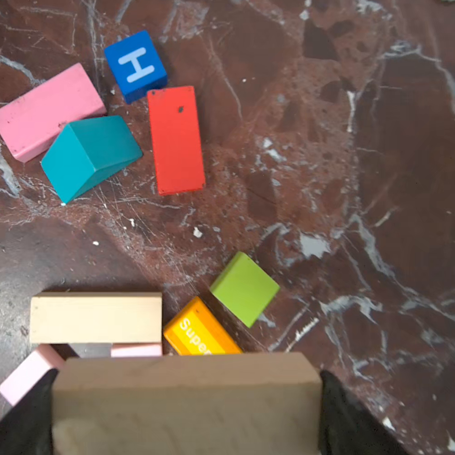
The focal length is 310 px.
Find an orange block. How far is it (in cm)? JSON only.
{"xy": [193, 333], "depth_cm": 18.4}
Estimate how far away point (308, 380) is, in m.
0.088
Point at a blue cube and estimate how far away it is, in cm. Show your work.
Position in the image: (133, 59)
Edge pixels: (123, 39), (147, 90)
Apparent span = sqrt((147 - 123)^2 + (90 - 39)^2) = 56 px
Physical span: about 3.3 cm
Distance = focal length * physical span / apparent span = 310 * 3.3 / 56 = 18.3 cm
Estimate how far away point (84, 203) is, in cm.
19.8
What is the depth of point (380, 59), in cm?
21.8
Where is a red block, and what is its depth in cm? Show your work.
Position in the image: (175, 139)
Edge pixels: (170, 87), (182, 192)
Apparent span = sqrt((182 - 170)^2 + (192 - 87)^2) = 106 px
Physical span: about 6.1 cm
Distance = focal length * physical span / apparent span = 310 * 6.1 / 106 = 17.8 cm
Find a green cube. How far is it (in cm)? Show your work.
Position in the image: (246, 289)
Edge pixels: (224, 270), (265, 307)
Apparent span = sqrt((265 - 224)^2 + (307 - 270)^2) = 55 px
Physical span: about 3.3 cm
Distance = focal length * physical span / apparent span = 310 * 3.3 / 55 = 18.6 cm
